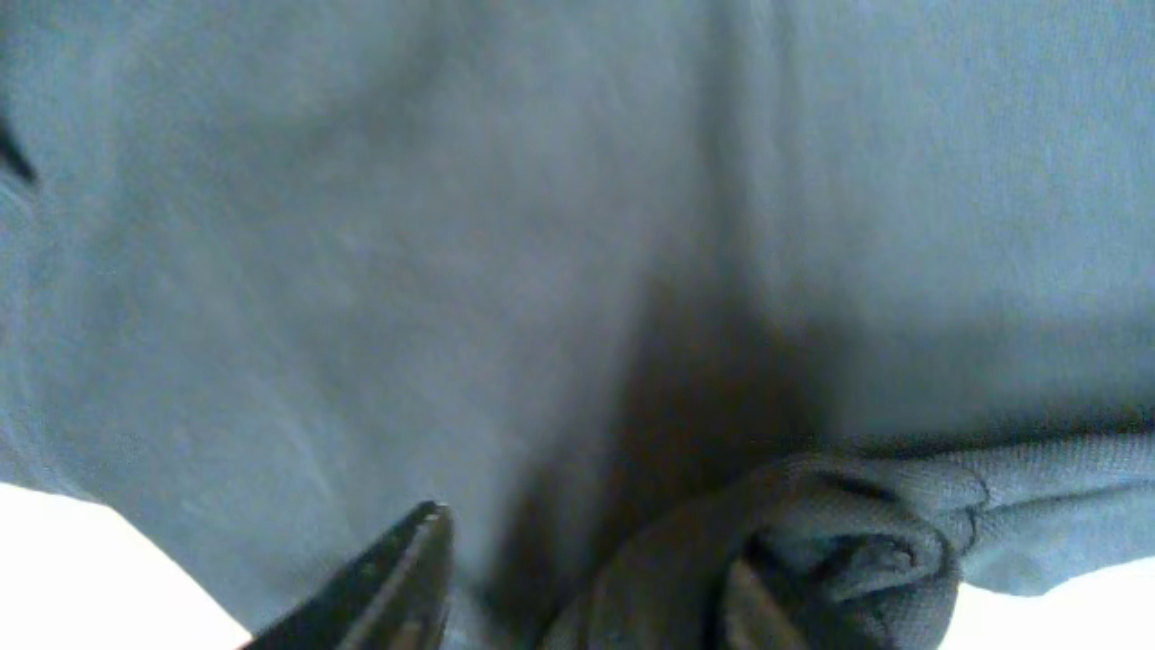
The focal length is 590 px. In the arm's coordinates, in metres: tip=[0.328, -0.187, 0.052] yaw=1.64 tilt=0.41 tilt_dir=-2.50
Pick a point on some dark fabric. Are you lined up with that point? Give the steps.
Dark fabric: at (524, 260)
Going straight down, the gripper lands at: (622, 439)
Gap right in the image ≈ -0.026 m
Gap up in the image ≈ 0.043 m
Image right, in the arm's axes = (cos(yaw), sin(yaw)) = (cos(1.64), sin(1.64)) = (-0.069, 0.998)
Image up, in the arm's axes = (-sin(yaw), cos(yaw)) = (-0.998, -0.069)
Move = gap right × image right + gap up × image up = -0.026 × (-0.069, 0.998) + 0.043 × (-0.998, -0.069) = (-0.041, -0.029) m
New position = tip + move = (0.328, -0.187) + (-0.041, -0.029) = (0.287, -0.216) m
Length of the move = √((-0.041)² + (-0.029)²) = 0.050 m
Lined up (within 0.02 m)? 0.050 ≥ 0.02, so no
